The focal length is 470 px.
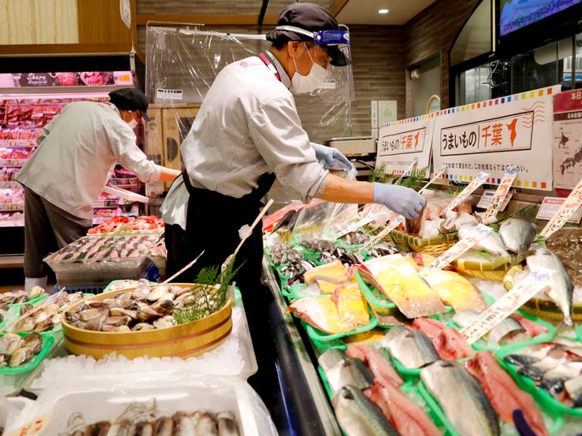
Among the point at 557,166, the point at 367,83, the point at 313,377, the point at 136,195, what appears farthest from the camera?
the point at 367,83

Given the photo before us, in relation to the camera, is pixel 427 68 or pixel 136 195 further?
pixel 427 68

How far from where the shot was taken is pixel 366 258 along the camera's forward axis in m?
2.43

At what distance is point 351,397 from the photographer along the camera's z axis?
1061 mm

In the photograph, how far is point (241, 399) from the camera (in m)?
1.20

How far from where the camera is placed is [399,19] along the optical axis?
9649 millimetres

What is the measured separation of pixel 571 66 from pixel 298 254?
5.20 m

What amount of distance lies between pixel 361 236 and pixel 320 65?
3.39 feet

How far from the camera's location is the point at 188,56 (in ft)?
20.7

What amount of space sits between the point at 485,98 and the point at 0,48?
7159 mm

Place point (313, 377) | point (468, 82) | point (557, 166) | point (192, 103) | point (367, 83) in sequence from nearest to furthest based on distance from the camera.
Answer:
point (313, 377)
point (557, 166)
point (192, 103)
point (468, 82)
point (367, 83)

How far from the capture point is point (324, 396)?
4.12ft

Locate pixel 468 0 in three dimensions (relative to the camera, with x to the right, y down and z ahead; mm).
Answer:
(2886, -3530, 7520)

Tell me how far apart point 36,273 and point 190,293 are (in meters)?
3.36

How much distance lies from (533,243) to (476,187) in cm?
64

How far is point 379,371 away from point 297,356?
15.6 inches

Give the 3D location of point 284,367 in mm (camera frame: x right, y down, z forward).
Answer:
(-23, 528, 1667)

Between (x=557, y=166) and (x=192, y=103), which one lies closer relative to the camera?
(x=557, y=166)

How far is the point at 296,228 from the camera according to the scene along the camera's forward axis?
10.8 feet

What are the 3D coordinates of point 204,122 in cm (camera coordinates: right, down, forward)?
(-45, -50, 249)

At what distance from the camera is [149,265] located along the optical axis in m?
3.61

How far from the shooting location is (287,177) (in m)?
2.26
